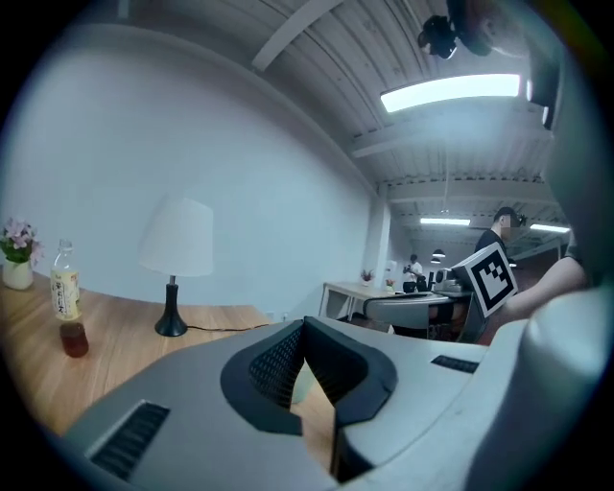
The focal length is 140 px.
For point x=184, y=241 versus point x=383, y=160, the deeper object is point x=383, y=160.
Between point x=428, y=274 and point x=338, y=226, the greater distance from the camera belongs to point x=428, y=274.
Point x=224, y=222 is at a depth of one thousand sixteen millimetres.
The distance of point x=224, y=222 from point x=428, y=274 is about five thousand seven hundred seventy-four millimetres.
A straight line from point x=184, y=241 to point x=242, y=160 would be one thousand seventy-four millimetres long.
Point x=239, y=233 is at a depth of one thousand ninety-six millimetres.
As the crow flies, point x=338, y=226 to point x=239, y=233 is one thousand two hundred eighty-eight millimetres.
